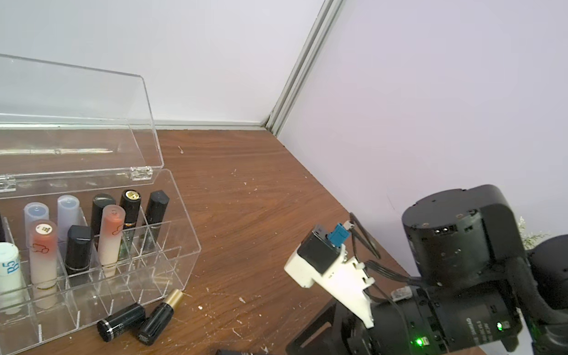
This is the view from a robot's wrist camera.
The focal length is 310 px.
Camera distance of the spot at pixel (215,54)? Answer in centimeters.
62.1 cm.
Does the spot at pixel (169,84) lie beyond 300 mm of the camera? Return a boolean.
True
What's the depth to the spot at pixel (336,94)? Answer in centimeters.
73.0 cm.
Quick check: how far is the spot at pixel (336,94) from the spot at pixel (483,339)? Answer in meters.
0.578 m.
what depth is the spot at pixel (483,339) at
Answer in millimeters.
225 mm.
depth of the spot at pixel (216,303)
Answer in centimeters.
35.8 cm.
